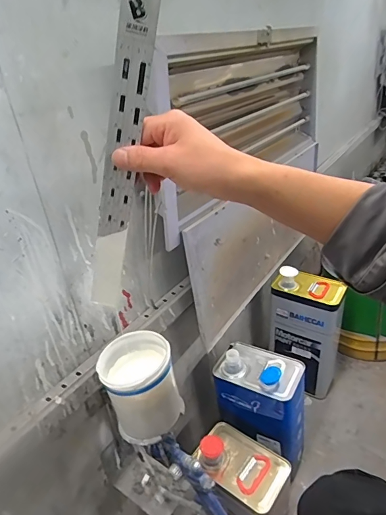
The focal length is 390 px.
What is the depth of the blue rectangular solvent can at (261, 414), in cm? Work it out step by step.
Opposite edges: (292, 359), (292, 478)
Physical size: about 25.3 cm
Size in pixels = 478 - 359 = 119 px
Depth = focal length * physical size / size in pixels = 390 * 25.3 / 119 = 82.9 cm
